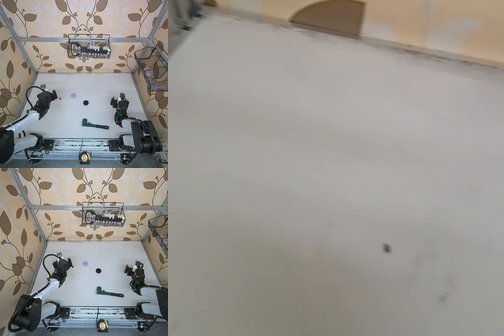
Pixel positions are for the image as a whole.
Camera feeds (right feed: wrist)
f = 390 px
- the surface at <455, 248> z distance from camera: 11.7 in
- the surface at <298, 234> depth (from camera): 11.8 in
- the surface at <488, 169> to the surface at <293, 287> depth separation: 3.0 in
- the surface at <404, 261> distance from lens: 11.4 in
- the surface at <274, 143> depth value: 14.0 in
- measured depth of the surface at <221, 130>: 14.3 in
